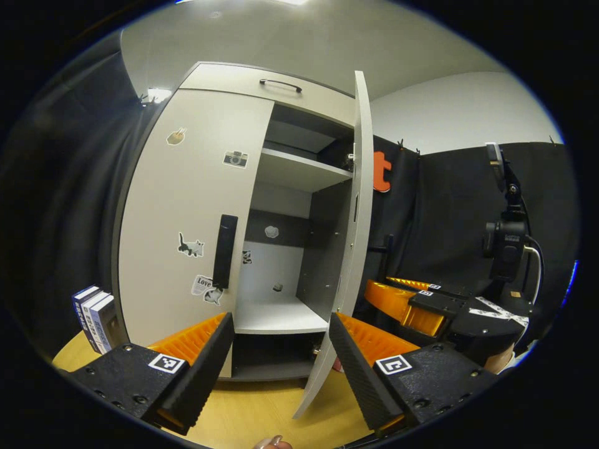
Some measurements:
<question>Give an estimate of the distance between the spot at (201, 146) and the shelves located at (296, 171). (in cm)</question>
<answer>26.2</answer>
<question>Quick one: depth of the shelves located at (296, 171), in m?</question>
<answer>0.517</answer>
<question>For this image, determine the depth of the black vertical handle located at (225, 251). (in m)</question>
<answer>0.318</answer>
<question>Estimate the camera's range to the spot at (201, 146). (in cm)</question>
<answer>33.2</answer>
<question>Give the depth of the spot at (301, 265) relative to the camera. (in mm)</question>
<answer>730</answer>
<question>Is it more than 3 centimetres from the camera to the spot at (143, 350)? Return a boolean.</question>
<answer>True</answer>
